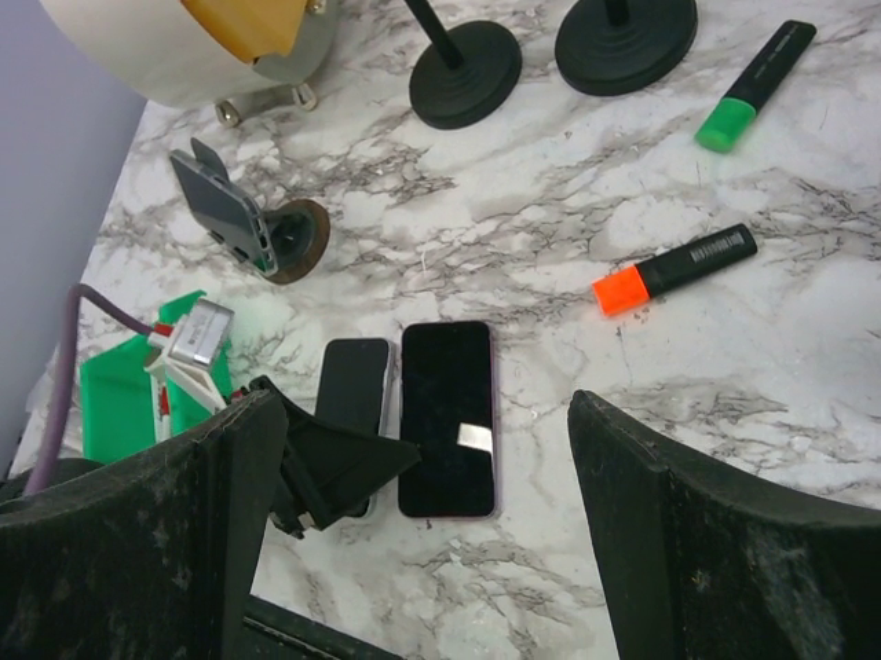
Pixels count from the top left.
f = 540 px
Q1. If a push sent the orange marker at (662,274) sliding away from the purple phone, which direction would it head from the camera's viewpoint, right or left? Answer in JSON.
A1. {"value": "right"}

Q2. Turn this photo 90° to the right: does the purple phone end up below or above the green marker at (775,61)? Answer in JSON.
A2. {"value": "above"}

